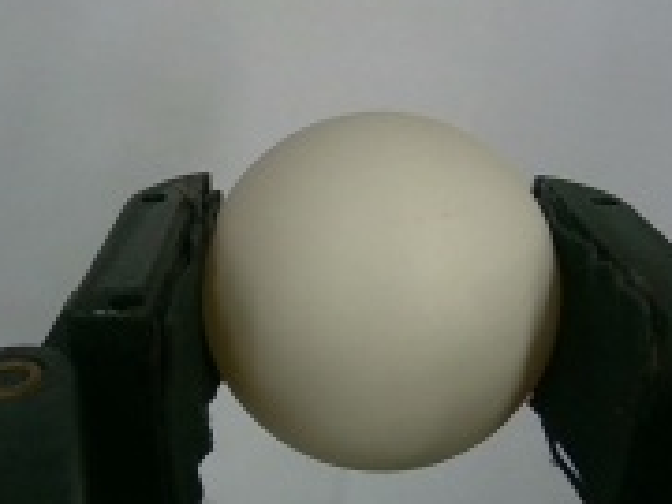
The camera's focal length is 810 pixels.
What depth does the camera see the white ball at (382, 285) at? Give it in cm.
7.2
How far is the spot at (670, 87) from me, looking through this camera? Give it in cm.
28.1
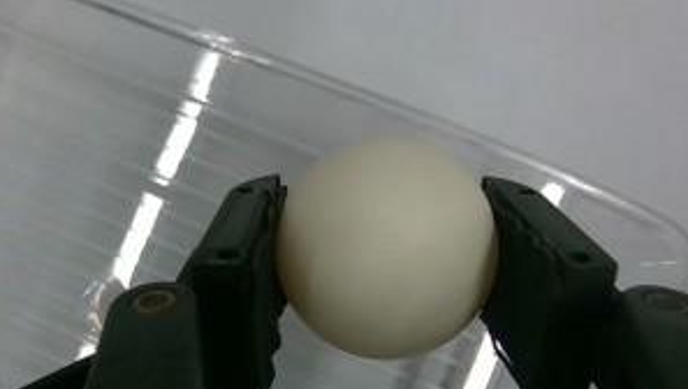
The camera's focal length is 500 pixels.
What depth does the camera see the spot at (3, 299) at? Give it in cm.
17.3
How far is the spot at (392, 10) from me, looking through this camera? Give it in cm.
17.7
